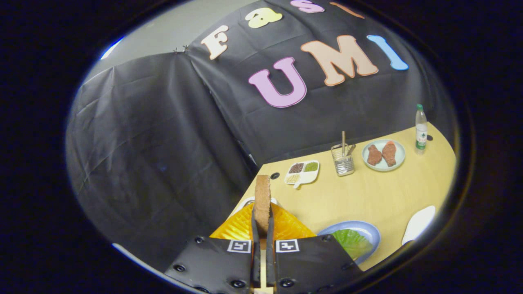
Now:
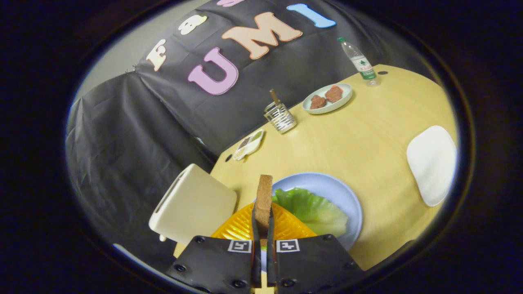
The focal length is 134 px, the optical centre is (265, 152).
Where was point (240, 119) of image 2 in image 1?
[293, 137]
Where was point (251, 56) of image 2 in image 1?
[326, 81]
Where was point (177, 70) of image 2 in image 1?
[238, 66]
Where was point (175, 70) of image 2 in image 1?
[236, 66]
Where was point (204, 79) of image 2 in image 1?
[267, 87]
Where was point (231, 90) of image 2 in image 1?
[292, 107]
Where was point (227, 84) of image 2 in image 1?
[291, 100]
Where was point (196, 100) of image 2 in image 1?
[251, 104]
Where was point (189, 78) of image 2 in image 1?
[250, 80]
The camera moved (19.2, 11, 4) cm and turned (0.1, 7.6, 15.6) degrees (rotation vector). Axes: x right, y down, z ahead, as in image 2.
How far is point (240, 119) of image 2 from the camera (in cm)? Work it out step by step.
Same point in image 1: (293, 137)
Lens distortion: too large to triangulate
Depth: about 84.7 cm
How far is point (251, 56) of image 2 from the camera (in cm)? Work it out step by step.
Same point in image 1: (326, 81)
Lens distortion: too large to triangulate
Depth: about 56.7 cm
